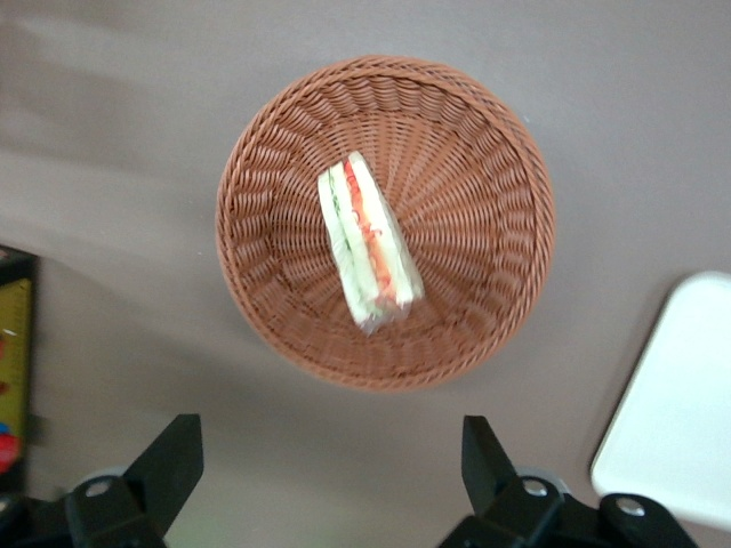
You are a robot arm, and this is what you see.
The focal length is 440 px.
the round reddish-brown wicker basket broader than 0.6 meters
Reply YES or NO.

NO

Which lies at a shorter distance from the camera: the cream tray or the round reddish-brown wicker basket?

round reddish-brown wicker basket

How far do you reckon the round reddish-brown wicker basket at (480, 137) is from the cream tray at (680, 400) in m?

0.351

